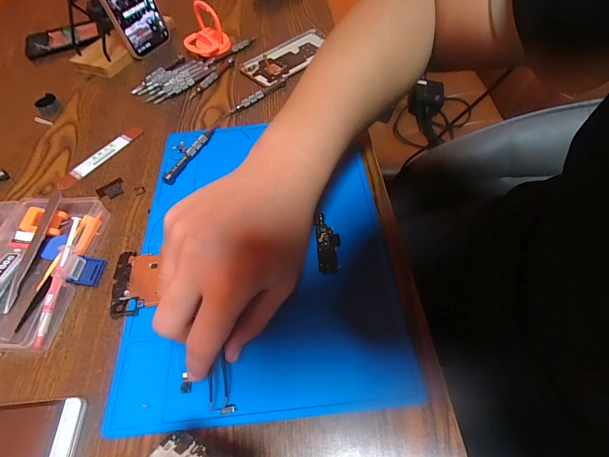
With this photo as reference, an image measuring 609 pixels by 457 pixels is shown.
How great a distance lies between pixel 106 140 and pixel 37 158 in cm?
8.8

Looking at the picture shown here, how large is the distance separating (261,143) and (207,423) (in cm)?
20.0

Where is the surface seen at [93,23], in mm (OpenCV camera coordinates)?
(-372, -359, 563)

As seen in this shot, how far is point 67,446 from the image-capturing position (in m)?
0.221

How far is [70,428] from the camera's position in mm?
226

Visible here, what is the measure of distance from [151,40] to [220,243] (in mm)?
514

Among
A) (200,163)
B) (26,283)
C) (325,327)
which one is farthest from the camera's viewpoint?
(200,163)

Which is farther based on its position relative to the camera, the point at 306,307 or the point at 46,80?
the point at 46,80

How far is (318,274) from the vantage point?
0.288m

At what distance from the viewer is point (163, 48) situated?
1.739 feet

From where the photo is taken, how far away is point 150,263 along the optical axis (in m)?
0.297

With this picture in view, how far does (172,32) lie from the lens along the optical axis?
1.829 ft

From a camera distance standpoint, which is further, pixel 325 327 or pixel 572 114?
pixel 572 114

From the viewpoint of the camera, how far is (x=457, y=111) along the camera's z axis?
2.825ft

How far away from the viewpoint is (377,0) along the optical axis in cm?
27.0

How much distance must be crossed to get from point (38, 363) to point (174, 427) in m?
0.131

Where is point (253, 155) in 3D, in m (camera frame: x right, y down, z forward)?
(-0.036, -0.051, 0.223)

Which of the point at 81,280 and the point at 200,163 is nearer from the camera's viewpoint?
the point at 81,280

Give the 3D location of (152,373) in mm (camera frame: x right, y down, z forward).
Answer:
(-117, 112, 246)

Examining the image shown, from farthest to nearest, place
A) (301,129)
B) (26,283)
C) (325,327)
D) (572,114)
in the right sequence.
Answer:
(572,114) > (26,283) > (325,327) > (301,129)

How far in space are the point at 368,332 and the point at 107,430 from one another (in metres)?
0.203

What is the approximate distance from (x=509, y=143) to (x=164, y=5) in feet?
2.664

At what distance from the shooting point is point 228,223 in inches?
7.37
